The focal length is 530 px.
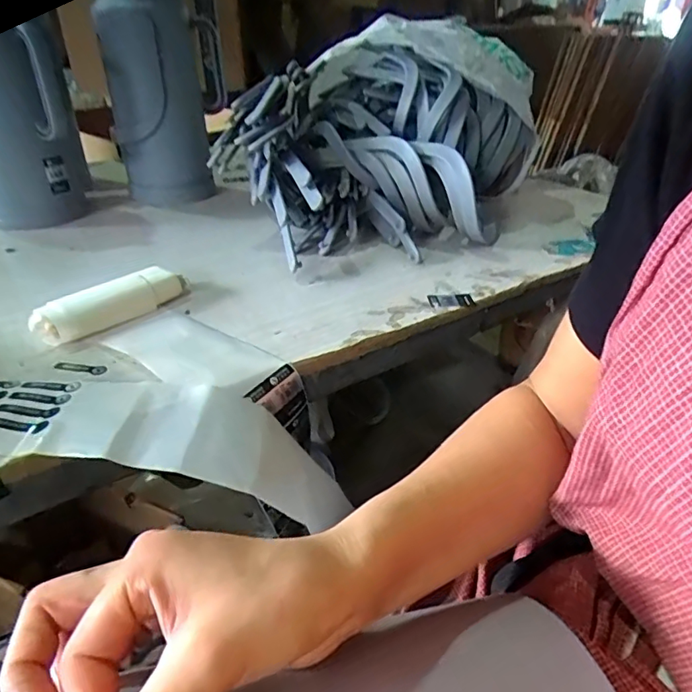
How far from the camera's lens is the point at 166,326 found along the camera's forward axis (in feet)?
1.867

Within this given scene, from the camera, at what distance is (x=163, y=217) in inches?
36.01

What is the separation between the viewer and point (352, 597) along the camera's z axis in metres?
0.229

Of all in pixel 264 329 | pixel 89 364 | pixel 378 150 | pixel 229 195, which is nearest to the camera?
pixel 89 364

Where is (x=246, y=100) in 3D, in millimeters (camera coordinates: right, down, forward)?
(-150, -369, 801)

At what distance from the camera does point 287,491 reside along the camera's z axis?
0.457 m

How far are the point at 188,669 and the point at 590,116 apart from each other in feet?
6.013

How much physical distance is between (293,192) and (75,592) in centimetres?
69.4

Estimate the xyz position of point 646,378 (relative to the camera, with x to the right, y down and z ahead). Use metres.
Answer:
(0.125, 0.014, 0.219)

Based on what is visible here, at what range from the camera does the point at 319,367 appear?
542 millimetres

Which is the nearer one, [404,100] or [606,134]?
[404,100]

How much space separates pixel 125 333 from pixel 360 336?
249 millimetres

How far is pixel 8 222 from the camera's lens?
84.2 centimetres

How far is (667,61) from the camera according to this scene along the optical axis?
0.761 feet

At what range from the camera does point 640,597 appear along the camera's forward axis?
291 millimetres

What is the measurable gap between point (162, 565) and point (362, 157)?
0.698 metres

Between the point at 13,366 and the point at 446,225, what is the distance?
2.073 feet

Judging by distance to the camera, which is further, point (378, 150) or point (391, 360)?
point (378, 150)

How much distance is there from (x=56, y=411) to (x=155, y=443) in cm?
10.6

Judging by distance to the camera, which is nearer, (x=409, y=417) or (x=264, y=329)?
(x=264, y=329)

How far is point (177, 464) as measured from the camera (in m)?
0.421

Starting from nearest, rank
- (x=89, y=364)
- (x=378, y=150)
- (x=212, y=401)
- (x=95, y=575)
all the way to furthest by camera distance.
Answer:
(x=95, y=575) → (x=212, y=401) → (x=89, y=364) → (x=378, y=150)

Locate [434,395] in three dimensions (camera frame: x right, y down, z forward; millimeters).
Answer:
(250, 140, 1497)
